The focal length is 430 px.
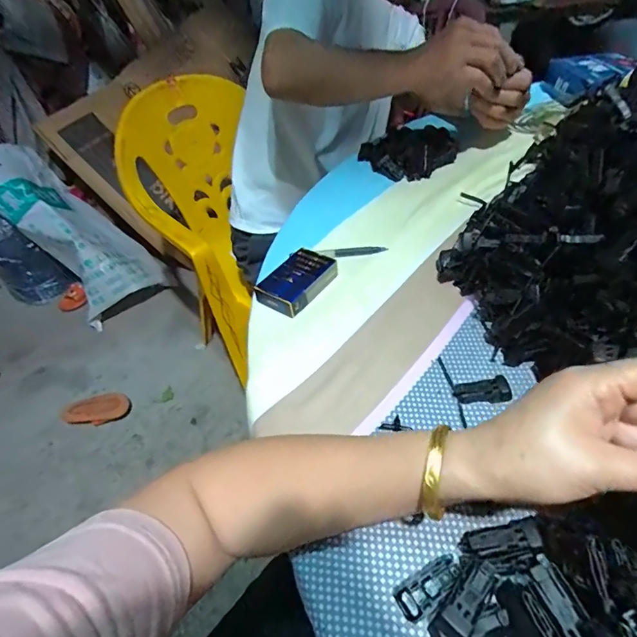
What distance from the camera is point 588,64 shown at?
799mm

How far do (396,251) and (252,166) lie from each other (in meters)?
0.614

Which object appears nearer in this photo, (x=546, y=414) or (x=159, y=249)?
(x=546, y=414)

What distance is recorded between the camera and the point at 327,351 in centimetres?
43.4

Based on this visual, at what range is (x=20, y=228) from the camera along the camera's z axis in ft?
5.537

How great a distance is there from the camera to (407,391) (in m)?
0.392

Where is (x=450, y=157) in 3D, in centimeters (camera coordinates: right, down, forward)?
(21.3, -25.8, 68.9)

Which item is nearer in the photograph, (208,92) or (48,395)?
(208,92)

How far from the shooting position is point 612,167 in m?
0.369

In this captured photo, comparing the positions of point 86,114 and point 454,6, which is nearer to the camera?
point 454,6

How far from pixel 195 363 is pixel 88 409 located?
0.370 meters

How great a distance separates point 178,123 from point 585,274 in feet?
3.975

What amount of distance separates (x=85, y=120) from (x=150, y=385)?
135.8 cm

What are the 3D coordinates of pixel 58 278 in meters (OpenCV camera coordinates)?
(-1.209, -0.184, 1.988)

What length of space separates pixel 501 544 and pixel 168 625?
0.212 metres

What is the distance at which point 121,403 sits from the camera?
1.446m

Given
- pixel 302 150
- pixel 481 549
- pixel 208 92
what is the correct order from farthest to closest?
pixel 208 92 → pixel 302 150 → pixel 481 549

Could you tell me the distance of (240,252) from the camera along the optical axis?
1037 mm

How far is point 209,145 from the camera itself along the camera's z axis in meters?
1.355

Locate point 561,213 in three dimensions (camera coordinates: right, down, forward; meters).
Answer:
(0.223, -0.096, 0.393)

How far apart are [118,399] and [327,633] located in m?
1.362

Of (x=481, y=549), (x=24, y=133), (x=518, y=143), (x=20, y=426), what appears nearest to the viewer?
(x=481, y=549)

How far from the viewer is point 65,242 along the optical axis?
6.044ft
